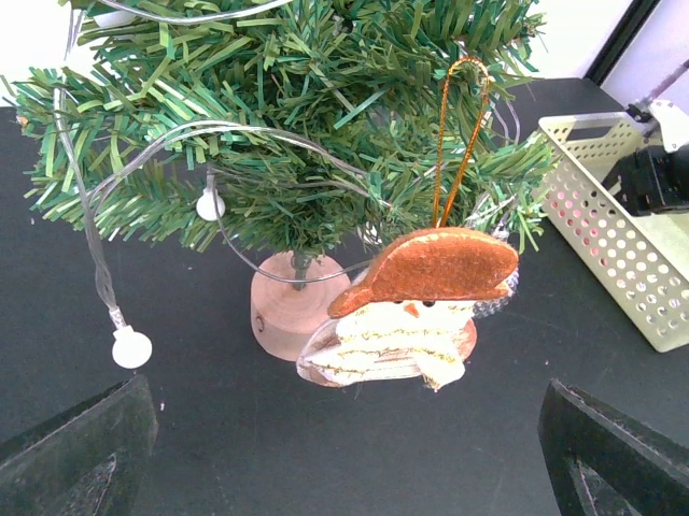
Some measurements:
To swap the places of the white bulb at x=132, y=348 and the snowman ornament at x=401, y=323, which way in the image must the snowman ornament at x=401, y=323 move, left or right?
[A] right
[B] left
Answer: [B]
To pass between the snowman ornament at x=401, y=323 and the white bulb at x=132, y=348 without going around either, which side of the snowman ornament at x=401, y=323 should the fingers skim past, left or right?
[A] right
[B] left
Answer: [B]
